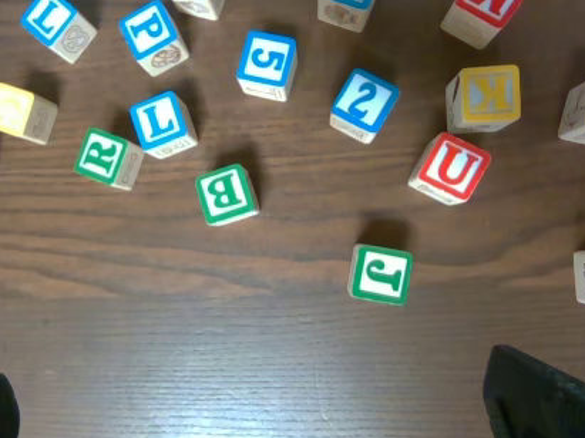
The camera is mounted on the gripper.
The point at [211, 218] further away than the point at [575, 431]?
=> Yes.
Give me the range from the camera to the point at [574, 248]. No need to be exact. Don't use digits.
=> Twenty-nine centimetres.
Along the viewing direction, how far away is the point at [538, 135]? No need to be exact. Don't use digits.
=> Thirty centimetres.
